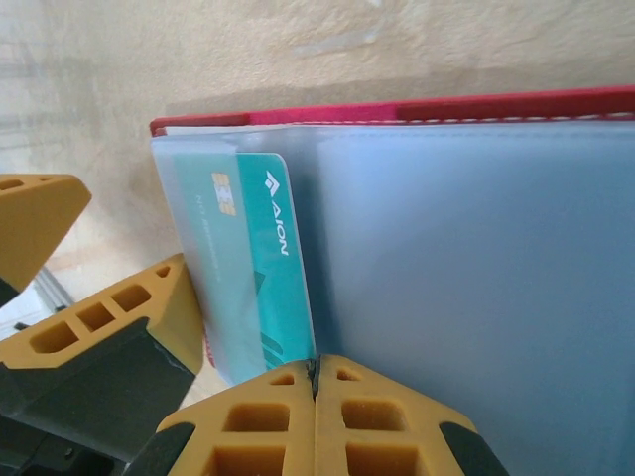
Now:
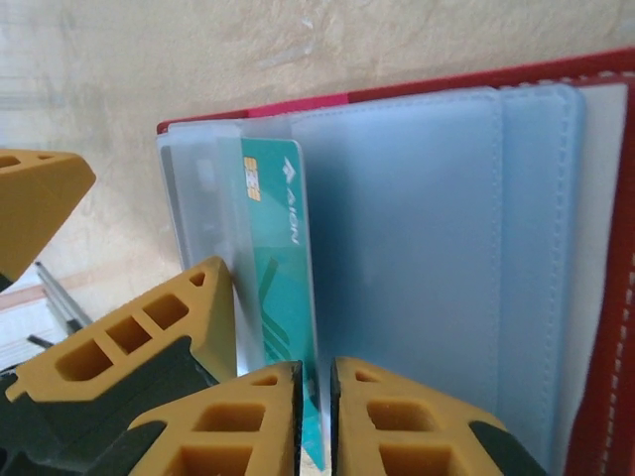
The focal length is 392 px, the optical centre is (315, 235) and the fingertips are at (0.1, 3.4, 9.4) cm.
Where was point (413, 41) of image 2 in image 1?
[545, 34]
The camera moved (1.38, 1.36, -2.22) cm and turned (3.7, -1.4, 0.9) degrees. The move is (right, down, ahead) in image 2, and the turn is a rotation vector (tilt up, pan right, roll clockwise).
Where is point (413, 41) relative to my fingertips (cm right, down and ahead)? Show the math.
Match in image 1: (545, 34)
Lens distortion: small
Without the rotation = (545, 34) rotated by (-3.7, 1.4, -0.9) degrees = (548, 59)
Parallax in x = 548 - 413 = 135 px
Pixels from centre = 548 - 315 = 233 px
Depth = (focal length · move right - pixels from centre · move ahead) / parallax = (392 · 1.38 - 233 · (-2.22)) / 135 = (540.96 - (-517.26)) / 135 = 1058.22 / 135 = 7.8 cm
Right of the camera = (x - centre x) · depth / focal length = (413 - 315) · 7.8 / 392 = 1.9 cm
Down from the camera = (y - centre y) · depth / focal length = (41 - 235) · 7.8 / 392 = -3.9 cm
Offset = (right, down, depth) - fingertips = (1.9, -3.9, 7.8) - (0.1, 3.4, 9.4) = (1.8, -7.3, -1.6) cm
Between the fingers? no
